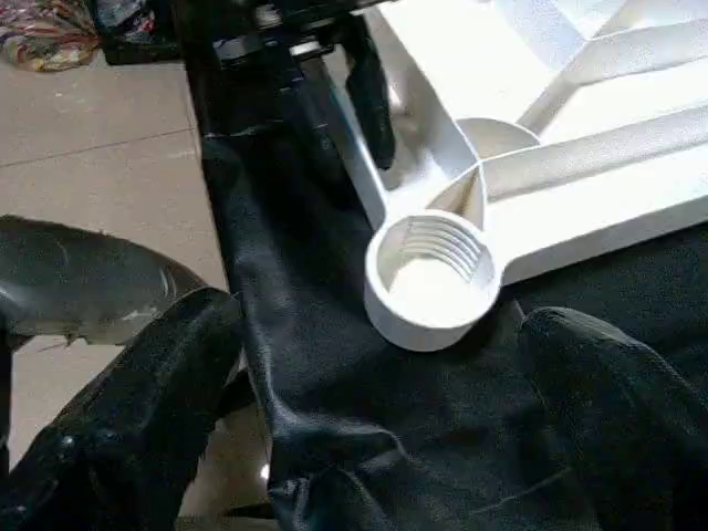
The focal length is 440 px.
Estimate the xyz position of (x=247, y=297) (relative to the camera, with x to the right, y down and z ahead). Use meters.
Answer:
(-0.052, 0.013, 0.210)

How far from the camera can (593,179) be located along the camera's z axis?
0.793 feet

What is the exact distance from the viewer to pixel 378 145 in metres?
0.221

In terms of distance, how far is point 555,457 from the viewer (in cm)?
18.4

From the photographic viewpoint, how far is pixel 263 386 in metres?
0.191

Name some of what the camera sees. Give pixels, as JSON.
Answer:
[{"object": "threaded corner socket", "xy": [431, 261]}]

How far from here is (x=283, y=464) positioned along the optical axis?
6.92 inches

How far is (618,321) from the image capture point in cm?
21.8

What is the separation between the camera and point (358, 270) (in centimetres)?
22.2

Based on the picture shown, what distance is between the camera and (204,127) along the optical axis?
0.262 m
